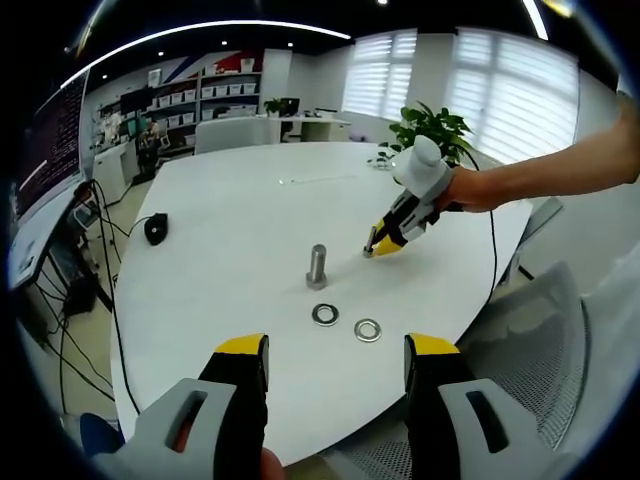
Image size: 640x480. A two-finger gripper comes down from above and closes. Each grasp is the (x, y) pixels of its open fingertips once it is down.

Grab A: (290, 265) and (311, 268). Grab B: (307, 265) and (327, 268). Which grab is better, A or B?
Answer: B

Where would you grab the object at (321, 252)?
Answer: [[303, 265], [331, 268]]

